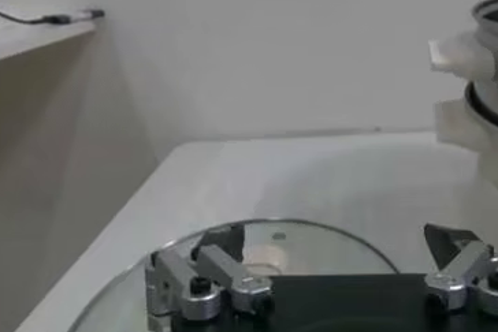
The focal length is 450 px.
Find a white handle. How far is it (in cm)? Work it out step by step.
Location: (461, 58)
Edge pixels: (430, 56), (493, 56)
Apparent span = 493 - 430 = 63 px
True span ≈ 4.7 cm
Distance = focal length * true span / apparent span = 450 * 4.7 / 63 = 33.6 cm
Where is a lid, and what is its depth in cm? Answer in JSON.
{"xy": [118, 324], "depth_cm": 38.1}
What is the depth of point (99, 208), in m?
0.812
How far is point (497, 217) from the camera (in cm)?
35.4
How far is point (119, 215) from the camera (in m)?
0.546
